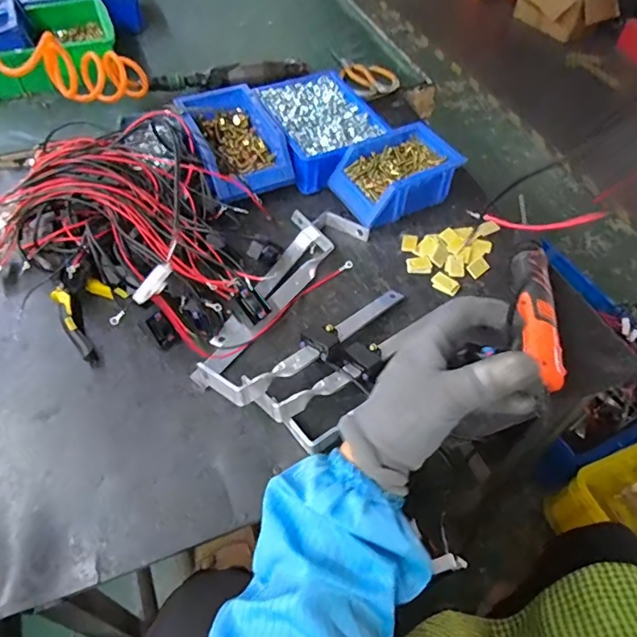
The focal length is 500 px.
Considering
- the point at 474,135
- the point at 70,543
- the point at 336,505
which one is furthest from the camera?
the point at 474,135

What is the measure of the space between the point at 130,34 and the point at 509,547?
4.508 ft

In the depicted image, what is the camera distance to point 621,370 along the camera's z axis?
21.46 inches

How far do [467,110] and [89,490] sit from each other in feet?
7.947

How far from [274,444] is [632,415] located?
100.4 cm

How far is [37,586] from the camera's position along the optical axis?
0.412 m

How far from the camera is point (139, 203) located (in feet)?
1.970

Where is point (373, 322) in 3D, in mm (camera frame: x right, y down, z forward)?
(65, 5, 597)

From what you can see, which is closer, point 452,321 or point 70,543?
point 452,321

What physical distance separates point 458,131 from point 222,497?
2.318 meters

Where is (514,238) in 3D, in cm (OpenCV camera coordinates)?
(25.4, -10.4, 65.6)

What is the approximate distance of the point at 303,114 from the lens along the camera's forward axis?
0.760 m

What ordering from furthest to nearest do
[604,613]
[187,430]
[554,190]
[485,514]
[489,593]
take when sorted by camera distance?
[554,190] → [485,514] → [489,593] → [604,613] → [187,430]

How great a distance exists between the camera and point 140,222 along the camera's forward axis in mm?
592

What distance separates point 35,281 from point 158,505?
0.336 metres

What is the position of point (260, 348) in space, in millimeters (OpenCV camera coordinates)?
(-66, 34, 570)

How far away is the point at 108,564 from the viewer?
426 millimetres

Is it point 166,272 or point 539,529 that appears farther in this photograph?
point 539,529

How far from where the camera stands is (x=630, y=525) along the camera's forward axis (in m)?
1.210

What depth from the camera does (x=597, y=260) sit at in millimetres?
1751

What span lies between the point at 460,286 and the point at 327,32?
0.685 meters

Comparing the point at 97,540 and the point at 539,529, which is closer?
the point at 97,540

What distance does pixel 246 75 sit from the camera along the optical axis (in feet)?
2.803
